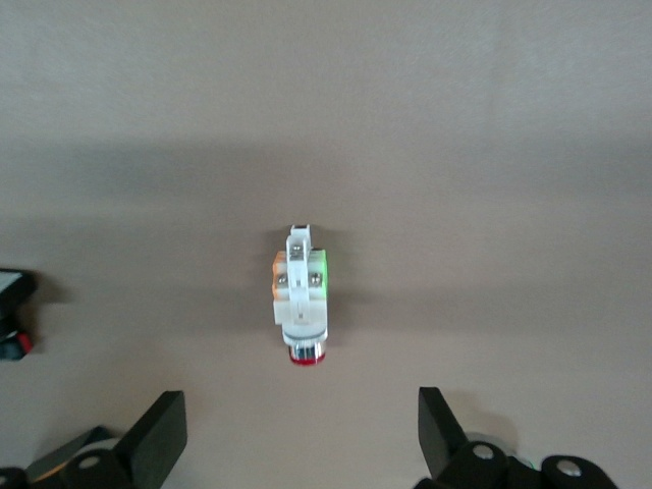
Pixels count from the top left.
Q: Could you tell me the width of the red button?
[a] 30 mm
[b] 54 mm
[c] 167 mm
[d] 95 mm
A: a
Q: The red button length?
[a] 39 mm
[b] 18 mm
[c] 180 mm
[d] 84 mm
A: d
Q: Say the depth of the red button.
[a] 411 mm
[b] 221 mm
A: b
